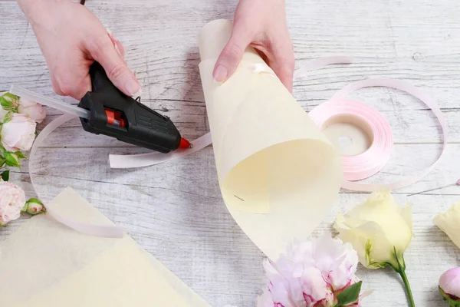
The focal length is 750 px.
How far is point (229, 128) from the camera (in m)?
0.80
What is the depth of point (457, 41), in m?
0.95
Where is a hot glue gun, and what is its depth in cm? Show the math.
Pixel: (116, 114)
Edges: (13, 85), (189, 143)
Size in pixels = √((189 − 13)² + (143 − 85)²) = 185 px
Physical size ≈ 20.5 cm
Depth = focal length × physical size / size in pixels = 750 × 20.5 / 185 = 83.1 cm
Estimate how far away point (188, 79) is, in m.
0.94
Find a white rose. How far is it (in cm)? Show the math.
Pixel: (377, 230)
Edges: (357, 205), (404, 267)
Size in pixels = √((404 − 357)² + (267 − 205)²) = 78 px
Physical size ≈ 8.2 cm
Depth = focal length × physical size / size in pixels = 750 × 8.2 / 78 = 78.8 cm
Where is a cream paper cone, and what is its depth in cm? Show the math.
Pixel: (266, 149)
Edges: (213, 22), (303, 239)
Size in pixels = √((303 − 213)² + (239 − 22)²) = 235 px
Physical size ≈ 25.9 cm
Depth = focal length × physical size / size in pixels = 750 × 25.9 / 235 = 82.7 cm
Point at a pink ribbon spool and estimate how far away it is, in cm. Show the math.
Pixel: (365, 124)
Edges: (333, 100), (382, 168)
Size in pixels = √((382 − 333)² + (168 − 100)²) = 84 px
Physical size ≈ 9.9 cm
Depth = focal length × physical size / size in pixels = 750 × 9.9 / 84 = 88.4 cm
